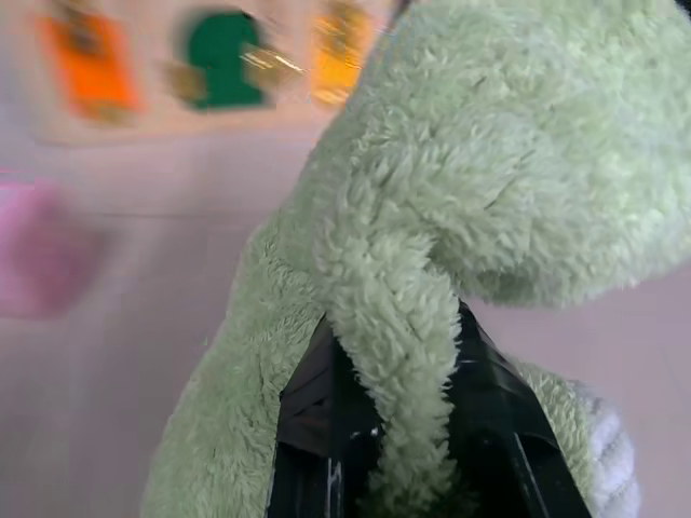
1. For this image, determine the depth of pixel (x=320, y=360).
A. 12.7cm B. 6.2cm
B
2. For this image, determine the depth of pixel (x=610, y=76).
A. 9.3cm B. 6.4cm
B
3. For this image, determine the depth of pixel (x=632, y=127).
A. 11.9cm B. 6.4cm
B
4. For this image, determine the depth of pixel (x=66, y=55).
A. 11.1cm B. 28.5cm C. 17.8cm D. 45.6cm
B
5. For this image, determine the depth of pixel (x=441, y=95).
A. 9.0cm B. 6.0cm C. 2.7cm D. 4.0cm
B
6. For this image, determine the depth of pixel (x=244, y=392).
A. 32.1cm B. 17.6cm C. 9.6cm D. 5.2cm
C
